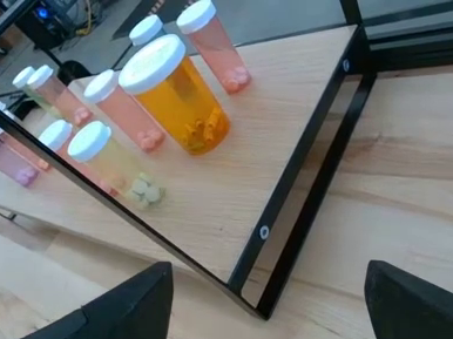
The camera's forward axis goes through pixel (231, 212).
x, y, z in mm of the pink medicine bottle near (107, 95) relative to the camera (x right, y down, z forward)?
(-74, -70, 236)

